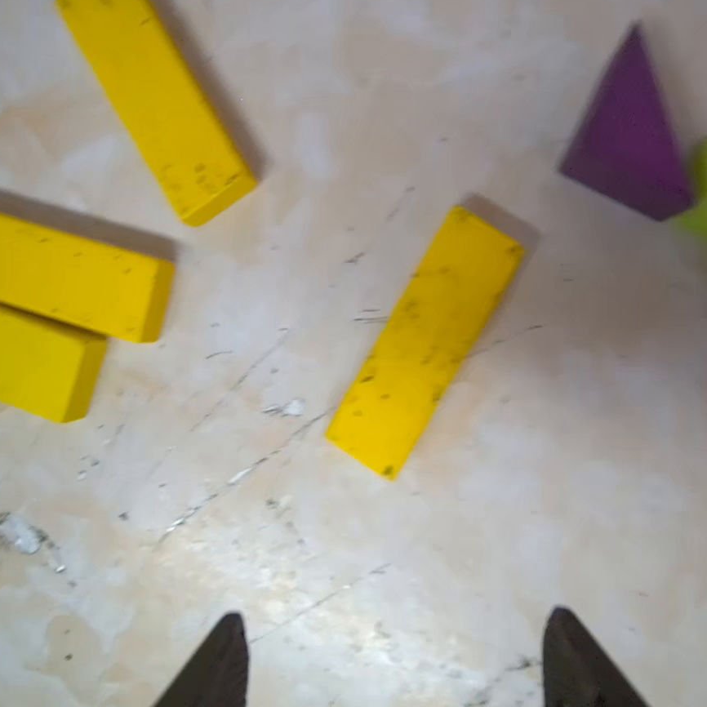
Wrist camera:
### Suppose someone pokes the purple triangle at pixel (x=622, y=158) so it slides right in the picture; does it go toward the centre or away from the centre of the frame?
away from the centre

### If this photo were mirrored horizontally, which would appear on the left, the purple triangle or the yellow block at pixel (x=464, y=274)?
the purple triangle

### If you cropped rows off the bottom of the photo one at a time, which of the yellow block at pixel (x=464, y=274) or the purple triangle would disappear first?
the yellow block

